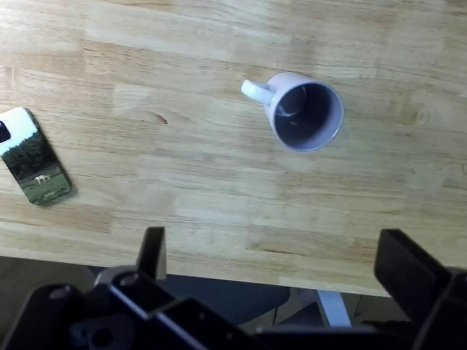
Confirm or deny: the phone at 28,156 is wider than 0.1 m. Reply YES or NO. NO.
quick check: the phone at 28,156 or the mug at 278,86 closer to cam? The mug is in front.
